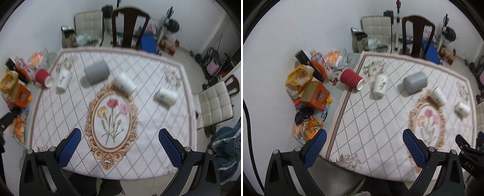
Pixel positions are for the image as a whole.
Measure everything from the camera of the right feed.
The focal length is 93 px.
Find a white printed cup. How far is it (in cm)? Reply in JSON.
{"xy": [381, 86], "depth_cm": 39.6}
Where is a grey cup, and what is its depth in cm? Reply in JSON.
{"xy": [415, 82], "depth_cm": 35.7}
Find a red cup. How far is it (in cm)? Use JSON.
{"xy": [350, 79], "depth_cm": 42.9}
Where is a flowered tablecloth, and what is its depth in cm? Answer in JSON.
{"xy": [378, 128], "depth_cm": 37.9}
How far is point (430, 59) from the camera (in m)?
1.120
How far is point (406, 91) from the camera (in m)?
0.426
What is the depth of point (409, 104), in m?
0.397
